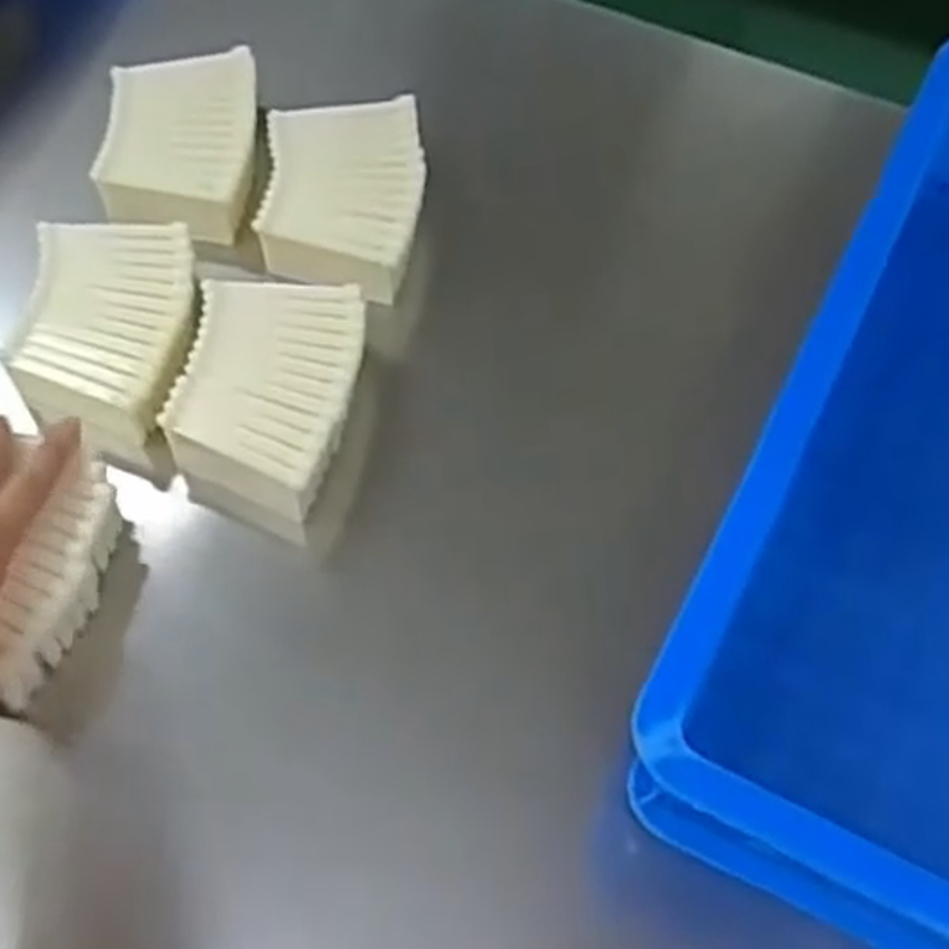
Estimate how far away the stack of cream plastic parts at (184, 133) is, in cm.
64.7
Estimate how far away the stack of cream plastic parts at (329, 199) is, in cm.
62.0
